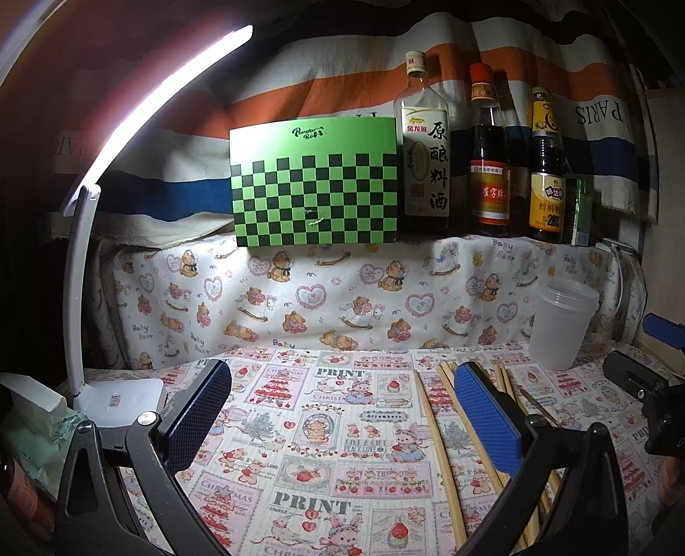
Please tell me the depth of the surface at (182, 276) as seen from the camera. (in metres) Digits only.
0.315

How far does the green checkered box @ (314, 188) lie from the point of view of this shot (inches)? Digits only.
10.0

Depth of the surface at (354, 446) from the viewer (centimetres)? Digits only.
18.7

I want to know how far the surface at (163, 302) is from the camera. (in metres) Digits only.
0.330

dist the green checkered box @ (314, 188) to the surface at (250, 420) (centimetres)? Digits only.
23.6

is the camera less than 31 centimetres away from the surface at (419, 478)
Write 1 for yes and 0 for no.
1

